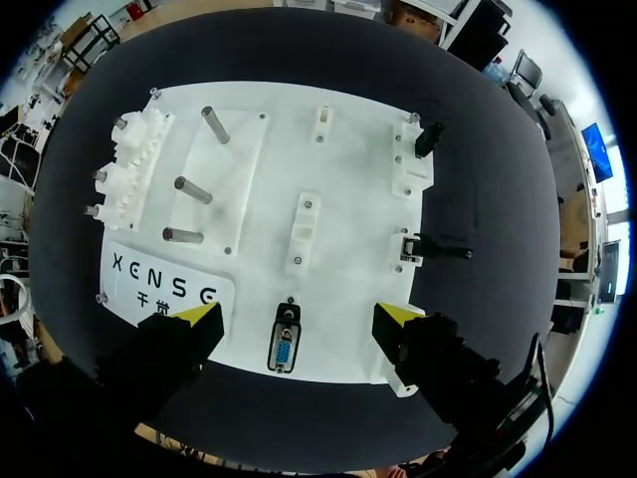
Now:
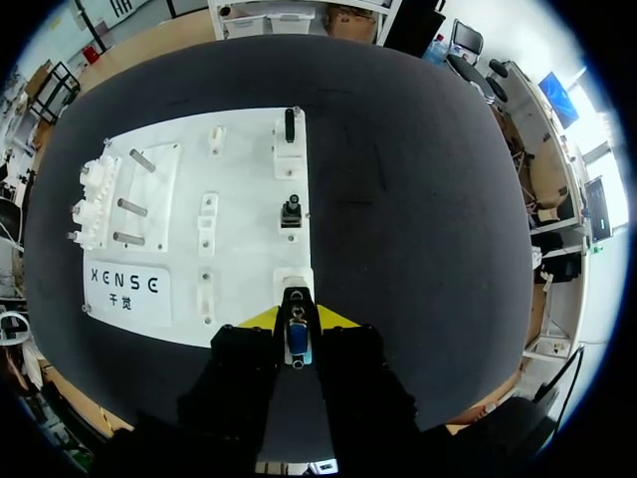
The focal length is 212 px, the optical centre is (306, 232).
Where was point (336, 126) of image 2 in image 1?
[445, 148]
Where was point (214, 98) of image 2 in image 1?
[310, 70]
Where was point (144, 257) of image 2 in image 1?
[199, 258]
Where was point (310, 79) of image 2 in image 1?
[417, 83]
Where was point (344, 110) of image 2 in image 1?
[451, 130]
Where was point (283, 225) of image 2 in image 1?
[402, 257]
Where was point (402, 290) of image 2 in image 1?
[467, 329]
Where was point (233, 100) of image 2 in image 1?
[335, 80]
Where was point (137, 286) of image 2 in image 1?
[183, 293]
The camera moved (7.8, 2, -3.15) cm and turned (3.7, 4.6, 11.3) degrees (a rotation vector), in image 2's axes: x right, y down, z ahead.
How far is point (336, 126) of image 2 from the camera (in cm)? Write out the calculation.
Match in image 1: (445, 148)
Lens distortion: too large to triangulate
Depth by eye: about 22.3 cm
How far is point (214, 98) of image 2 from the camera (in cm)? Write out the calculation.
Match in image 1: (310, 70)
Lens distortion: too large to triangulate
Depth by eye: about 21.6 cm
